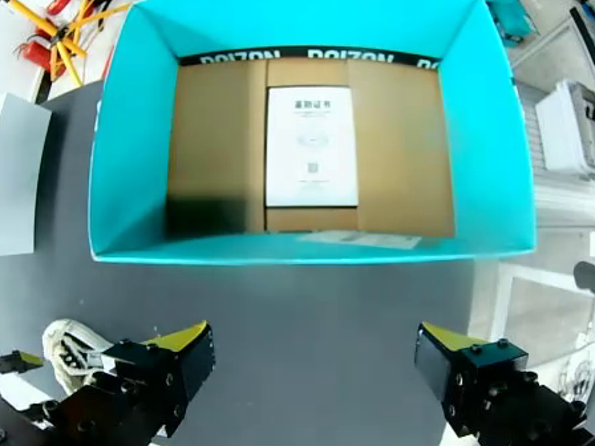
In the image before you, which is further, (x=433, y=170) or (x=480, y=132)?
(x=433, y=170)

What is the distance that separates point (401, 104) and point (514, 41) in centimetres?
152.9

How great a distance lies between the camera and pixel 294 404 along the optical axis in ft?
1.14

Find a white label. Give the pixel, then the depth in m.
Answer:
(310, 149), 0.350 m

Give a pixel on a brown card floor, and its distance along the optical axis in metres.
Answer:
(211, 142), 0.357 metres

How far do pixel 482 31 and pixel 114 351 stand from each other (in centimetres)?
38.2

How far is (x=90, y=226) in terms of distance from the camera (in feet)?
0.67

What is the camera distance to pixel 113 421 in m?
0.04

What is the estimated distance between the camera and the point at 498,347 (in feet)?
0.23

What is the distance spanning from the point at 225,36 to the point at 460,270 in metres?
0.45

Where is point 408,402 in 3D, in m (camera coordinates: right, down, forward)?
(0.164, 0.274, 0.338)

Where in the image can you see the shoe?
(71, 347)

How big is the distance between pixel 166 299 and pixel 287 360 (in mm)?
189

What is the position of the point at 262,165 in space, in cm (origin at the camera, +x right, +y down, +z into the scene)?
(-4.5, -7.4, 35.3)

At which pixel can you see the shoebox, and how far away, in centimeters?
[132,116], 26.0 centimeters

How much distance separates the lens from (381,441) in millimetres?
339

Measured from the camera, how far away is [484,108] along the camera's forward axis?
238mm

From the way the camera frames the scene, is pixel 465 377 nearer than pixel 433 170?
Yes

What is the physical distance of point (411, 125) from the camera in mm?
340

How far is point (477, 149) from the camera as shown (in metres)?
0.27

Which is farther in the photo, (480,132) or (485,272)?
(485,272)
